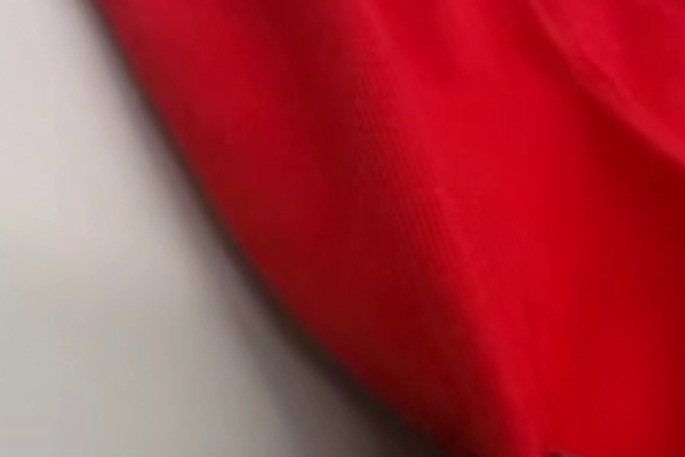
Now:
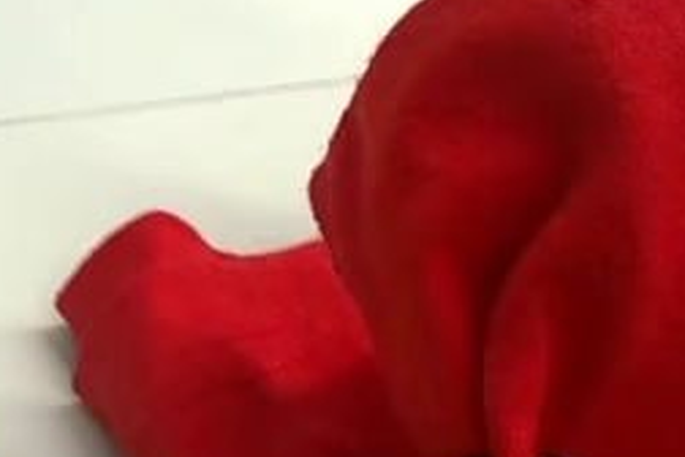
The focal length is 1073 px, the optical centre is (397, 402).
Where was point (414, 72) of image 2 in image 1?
moved
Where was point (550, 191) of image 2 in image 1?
moved
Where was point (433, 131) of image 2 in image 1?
moved
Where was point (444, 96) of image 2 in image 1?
moved
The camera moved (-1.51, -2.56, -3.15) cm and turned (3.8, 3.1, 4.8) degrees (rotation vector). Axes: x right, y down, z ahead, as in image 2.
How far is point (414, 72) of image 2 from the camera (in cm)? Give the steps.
Same point in image 1: it moved, so can't triangulate
Estimated depth ≈ 9.9 cm
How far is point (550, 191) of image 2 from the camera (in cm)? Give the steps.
Same point in image 1: it moved, so can't triangulate
Estimated depth ≈ 9.6 cm
